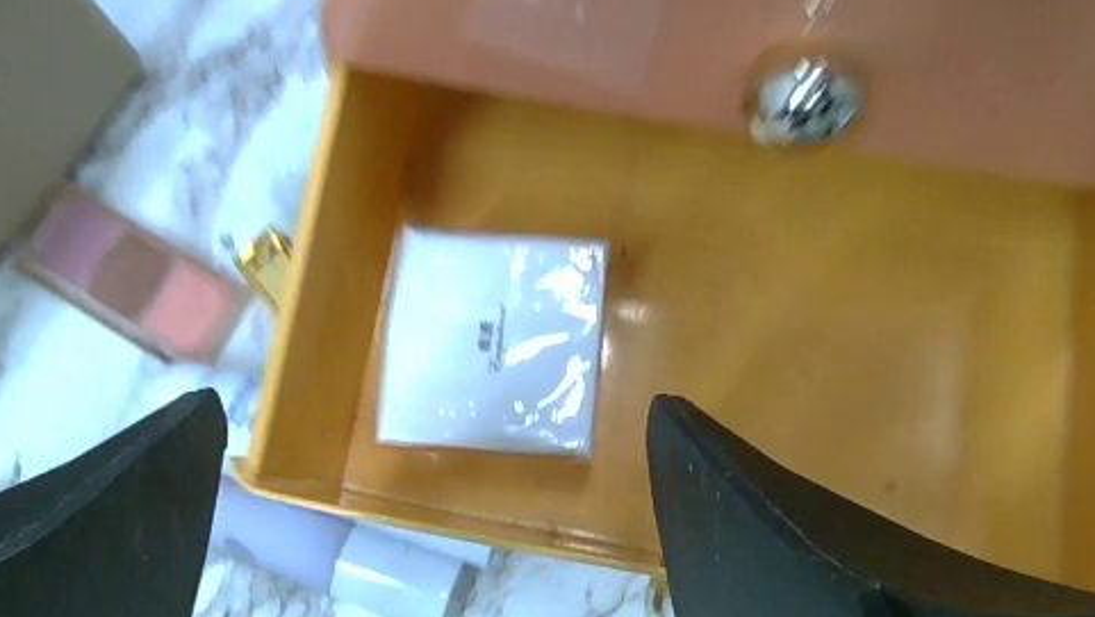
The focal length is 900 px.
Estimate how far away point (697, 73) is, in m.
0.176
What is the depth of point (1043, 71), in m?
0.154
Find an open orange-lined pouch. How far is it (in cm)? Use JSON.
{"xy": [923, 317], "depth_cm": 26.6}
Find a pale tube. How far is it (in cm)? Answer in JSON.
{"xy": [401, 561], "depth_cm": 33.8}
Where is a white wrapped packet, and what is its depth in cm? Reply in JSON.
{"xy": [495, 342], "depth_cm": 23.0}
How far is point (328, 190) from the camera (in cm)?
22.3
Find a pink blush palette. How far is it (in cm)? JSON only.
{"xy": [137, 276], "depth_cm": 39.8}
